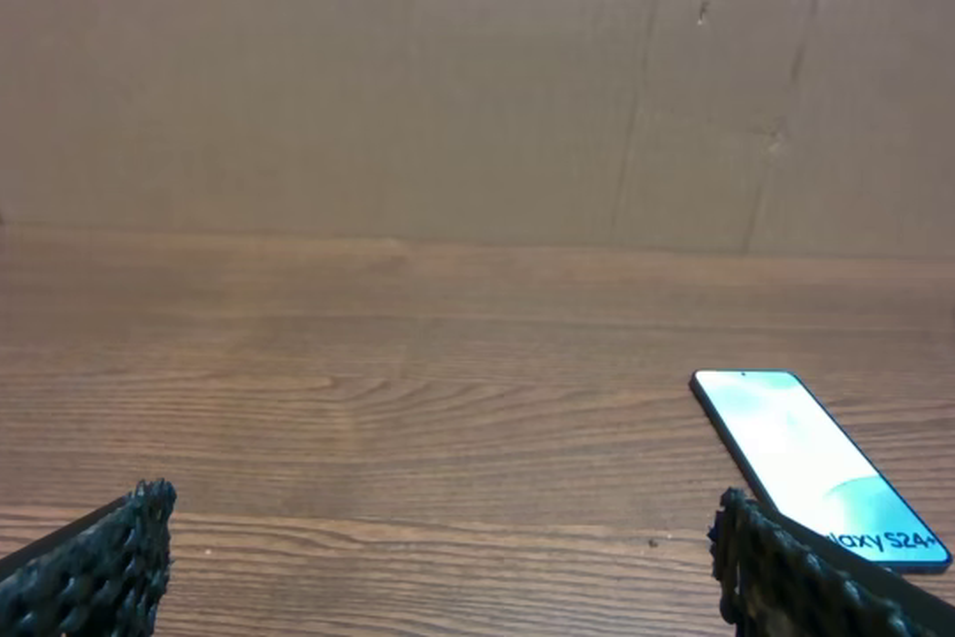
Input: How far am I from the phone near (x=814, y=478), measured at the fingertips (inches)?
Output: 12.3 in
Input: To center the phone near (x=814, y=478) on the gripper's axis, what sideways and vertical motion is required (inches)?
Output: 8.2 in right and 5.9 in down
